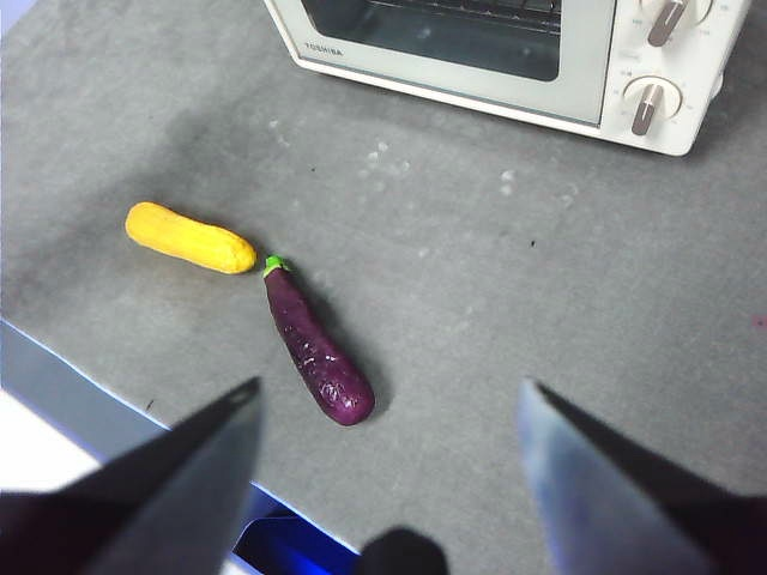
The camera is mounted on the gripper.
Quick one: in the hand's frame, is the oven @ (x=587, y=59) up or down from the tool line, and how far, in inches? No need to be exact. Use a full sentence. For the arm to point straight at the oven @ (x=587, y=59), its up/down shift in the gripper frame is 3 inches up.
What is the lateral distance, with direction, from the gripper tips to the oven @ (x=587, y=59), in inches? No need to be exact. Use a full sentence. Compared with the fingertips, the oven @ (x=587, y=59) sits off to the side by 5 inches right.
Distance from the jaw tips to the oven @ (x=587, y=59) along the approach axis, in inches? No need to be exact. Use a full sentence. The approach-axis offset between the TCP and the oven @ (x=587, y=59) is 11 inches.
